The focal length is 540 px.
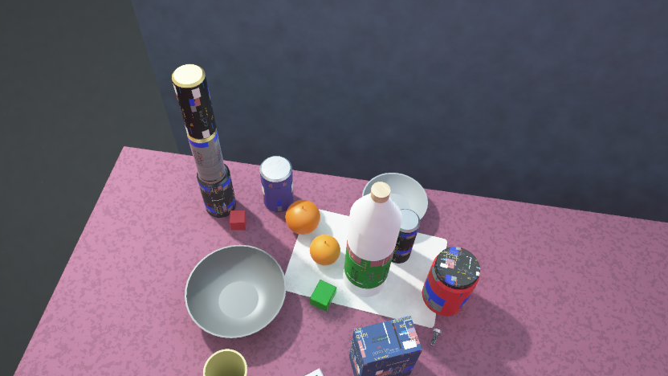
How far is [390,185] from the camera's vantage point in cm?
121.8

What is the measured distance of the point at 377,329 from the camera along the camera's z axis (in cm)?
89.6

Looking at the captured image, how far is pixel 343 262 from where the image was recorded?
112.1 cm

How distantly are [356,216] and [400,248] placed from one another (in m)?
0.210

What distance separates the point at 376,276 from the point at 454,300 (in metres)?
0.150

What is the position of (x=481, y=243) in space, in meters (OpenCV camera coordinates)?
(0.315, 0.118, 1.161)

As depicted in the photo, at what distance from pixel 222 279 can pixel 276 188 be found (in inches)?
8.27

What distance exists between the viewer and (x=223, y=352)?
89.9cm

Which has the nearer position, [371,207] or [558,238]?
[371,207]

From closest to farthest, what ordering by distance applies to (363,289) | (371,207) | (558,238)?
(371,207) → (363,289) → (558,238)

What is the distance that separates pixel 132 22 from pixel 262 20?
5.706 feet

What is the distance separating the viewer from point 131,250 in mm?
1123

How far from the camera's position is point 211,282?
42.27 inches

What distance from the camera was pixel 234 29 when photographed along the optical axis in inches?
49.47

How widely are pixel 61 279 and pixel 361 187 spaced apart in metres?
0.648

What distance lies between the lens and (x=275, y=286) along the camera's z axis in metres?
1.062

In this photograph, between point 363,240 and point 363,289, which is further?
point 363,289

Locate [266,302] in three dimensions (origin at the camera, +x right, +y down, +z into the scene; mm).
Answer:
(-130, 222, 1058)

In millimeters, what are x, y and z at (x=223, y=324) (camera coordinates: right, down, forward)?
(-209, 257, 1030)

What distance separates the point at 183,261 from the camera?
1112 millimetres

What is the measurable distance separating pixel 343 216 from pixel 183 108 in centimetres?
43.5

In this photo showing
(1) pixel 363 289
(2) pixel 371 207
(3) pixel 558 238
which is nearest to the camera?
(2) pixel 371 207

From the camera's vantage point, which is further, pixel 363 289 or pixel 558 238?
pixel 558 238
